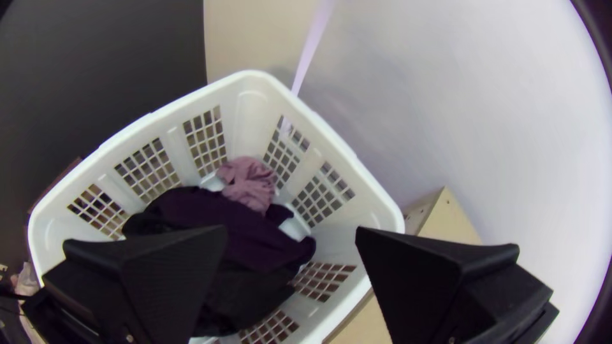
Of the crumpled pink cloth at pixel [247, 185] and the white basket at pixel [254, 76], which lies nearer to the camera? The white basket
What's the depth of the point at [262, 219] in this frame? 0.393 m
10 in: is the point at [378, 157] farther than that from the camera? Yes
